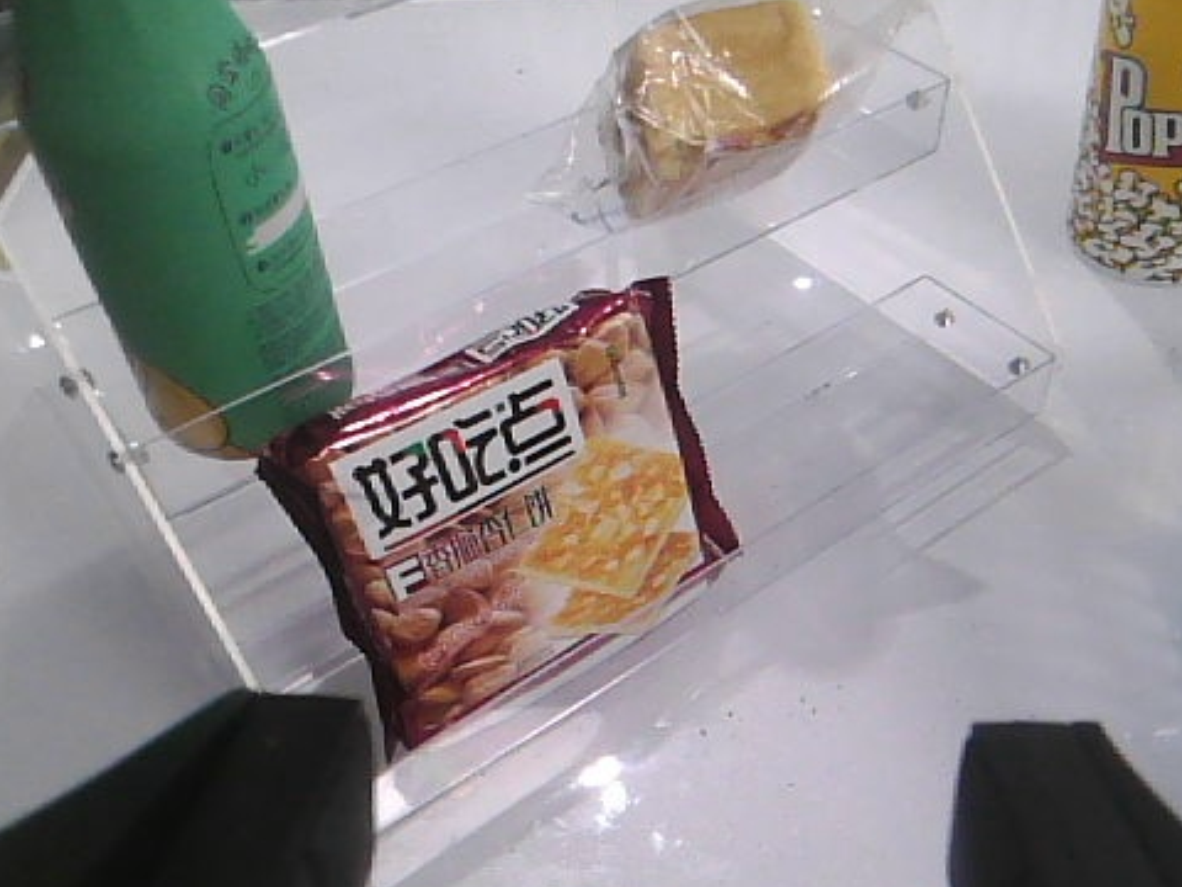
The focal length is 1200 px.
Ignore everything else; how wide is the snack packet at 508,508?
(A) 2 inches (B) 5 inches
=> B
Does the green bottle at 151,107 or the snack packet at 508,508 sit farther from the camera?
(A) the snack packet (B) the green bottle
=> A
